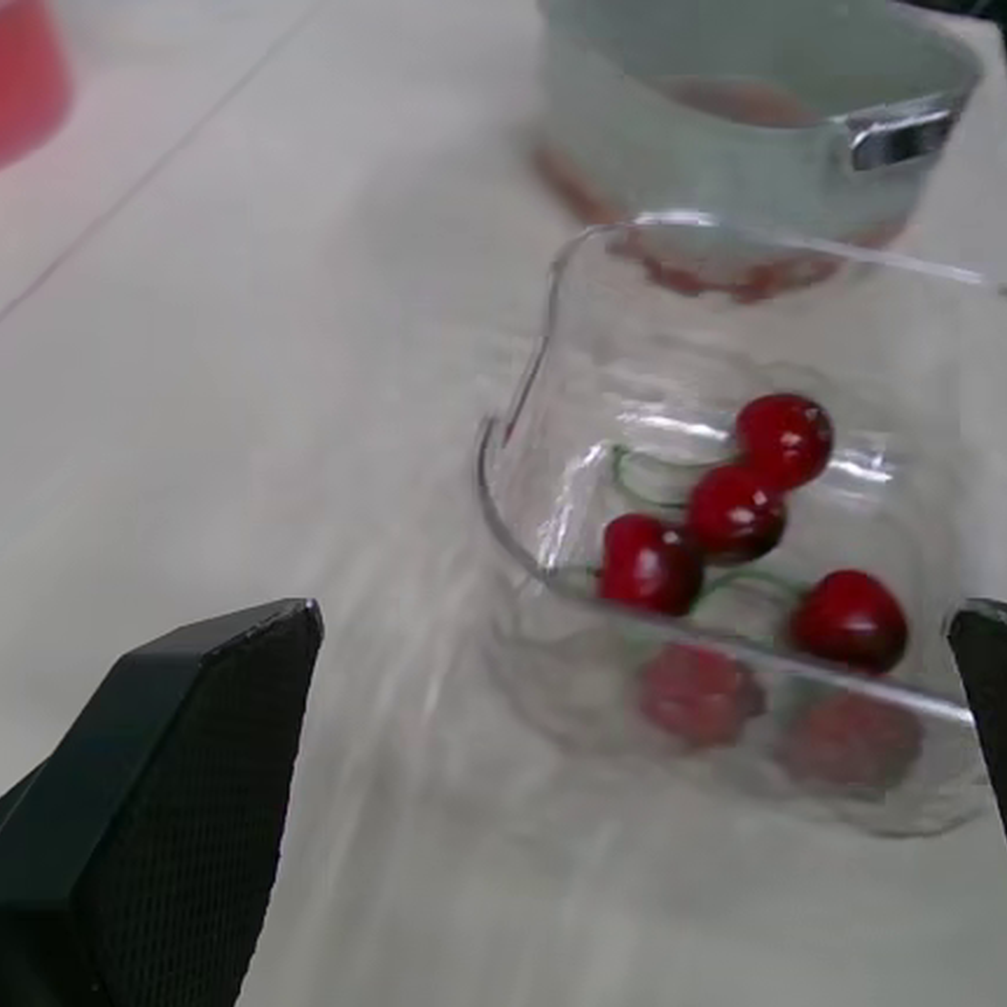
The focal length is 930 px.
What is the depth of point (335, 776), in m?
0.23
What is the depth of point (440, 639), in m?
0.26
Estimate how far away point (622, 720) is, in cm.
24.6
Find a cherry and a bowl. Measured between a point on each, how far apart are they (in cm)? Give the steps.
Cherry: at (846, 620), depth: about 23.9 cm
Bowl: at (956, 508), depth: about 30.8 cm
Offset across the image: about 6.7 cm
Depth offset = 30.8 - 23.9 = 6.9 cm
Distance = sqrt(offset across the image^2 + depth offset^2) = sqrt(6.7^2 + 6.9^2) = 9.6 cm
